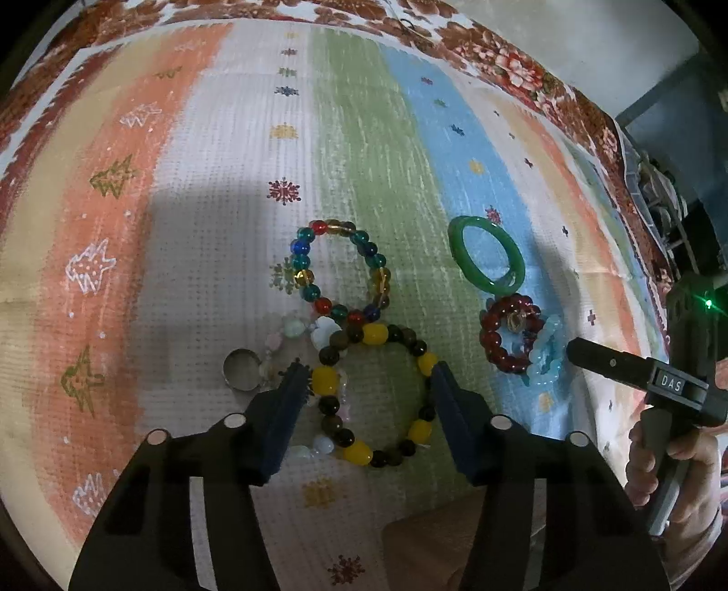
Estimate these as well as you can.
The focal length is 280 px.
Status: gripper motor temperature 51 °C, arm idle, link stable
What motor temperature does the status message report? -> 51 °C
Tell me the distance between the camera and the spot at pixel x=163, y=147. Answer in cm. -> ~14.0 centimeters
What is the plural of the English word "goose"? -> The plural of "goose" is "geese".
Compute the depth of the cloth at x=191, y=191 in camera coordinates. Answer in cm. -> ~14.2 centimeters
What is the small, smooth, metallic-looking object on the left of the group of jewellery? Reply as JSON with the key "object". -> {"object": "ring"}
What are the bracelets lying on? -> A striped, patterned cloth
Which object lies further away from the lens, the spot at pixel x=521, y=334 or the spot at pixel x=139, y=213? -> The spot at pixel x=521, y=334
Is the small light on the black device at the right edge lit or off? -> Lit, glowing green
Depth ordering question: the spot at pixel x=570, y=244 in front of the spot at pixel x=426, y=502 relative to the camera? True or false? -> False
